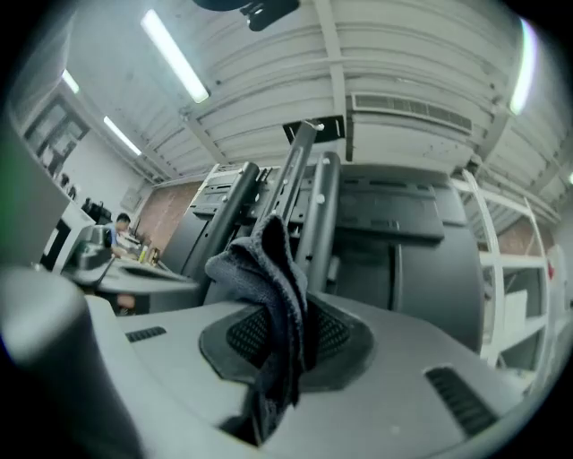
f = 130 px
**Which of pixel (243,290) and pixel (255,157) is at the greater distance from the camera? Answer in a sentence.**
Pixel (255,157) is more distant.

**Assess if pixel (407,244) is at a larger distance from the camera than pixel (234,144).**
no

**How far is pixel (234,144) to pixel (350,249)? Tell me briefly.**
Around 2.47 m.

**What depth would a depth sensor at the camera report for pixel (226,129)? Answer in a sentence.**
I'd estimate 1.72 m.

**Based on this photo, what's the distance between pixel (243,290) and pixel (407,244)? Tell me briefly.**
0.26 m or so.

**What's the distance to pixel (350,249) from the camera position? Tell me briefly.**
0.28 m from the camera.

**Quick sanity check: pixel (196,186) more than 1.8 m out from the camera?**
yes

